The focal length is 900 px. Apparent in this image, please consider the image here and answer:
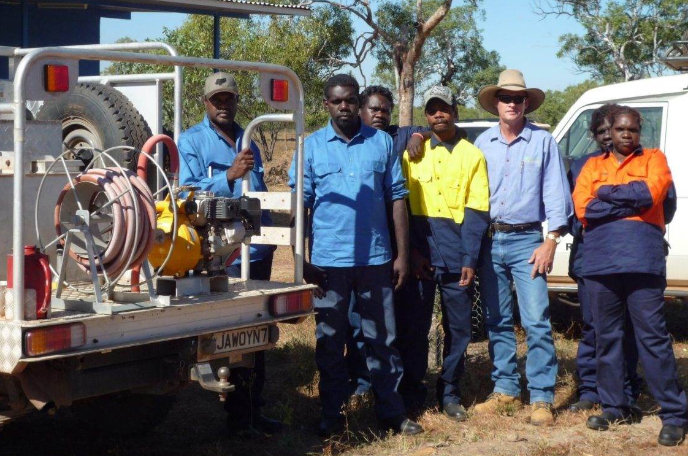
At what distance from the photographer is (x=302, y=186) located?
15.3 ft

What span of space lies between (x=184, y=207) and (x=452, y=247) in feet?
6.02

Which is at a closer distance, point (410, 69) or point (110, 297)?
point (110, 297)

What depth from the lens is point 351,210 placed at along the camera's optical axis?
5016 millimetres

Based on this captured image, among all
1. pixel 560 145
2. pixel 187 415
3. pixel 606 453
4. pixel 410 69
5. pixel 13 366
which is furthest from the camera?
pixel 410 69

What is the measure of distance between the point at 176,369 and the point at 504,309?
2156 mm

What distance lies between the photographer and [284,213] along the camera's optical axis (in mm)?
16533

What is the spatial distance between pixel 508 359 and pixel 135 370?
7.88 ft

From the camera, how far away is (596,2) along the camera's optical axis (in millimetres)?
31673

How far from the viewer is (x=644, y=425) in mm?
5415

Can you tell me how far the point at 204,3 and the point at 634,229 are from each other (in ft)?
37.5

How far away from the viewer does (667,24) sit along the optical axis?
30.6 m

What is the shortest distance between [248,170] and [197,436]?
1715 millimetres

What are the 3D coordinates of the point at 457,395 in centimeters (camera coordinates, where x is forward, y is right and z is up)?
(560, 71, -104)

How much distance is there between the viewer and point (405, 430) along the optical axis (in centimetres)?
520

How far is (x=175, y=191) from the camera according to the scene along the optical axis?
14.3ft

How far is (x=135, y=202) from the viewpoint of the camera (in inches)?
153

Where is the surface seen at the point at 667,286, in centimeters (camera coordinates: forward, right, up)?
(746, 269, -49)

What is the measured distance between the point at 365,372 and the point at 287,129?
27817mm

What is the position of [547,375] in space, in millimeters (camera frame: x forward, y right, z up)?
(5428, 1230, -894)

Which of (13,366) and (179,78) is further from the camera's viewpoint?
(179,78)

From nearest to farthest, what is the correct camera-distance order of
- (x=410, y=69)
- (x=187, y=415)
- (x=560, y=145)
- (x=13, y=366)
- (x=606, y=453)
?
(x=13, y=366), (x=606, y=453), (x=187, y=415), (x=560, y=145), (x=410, y=69)
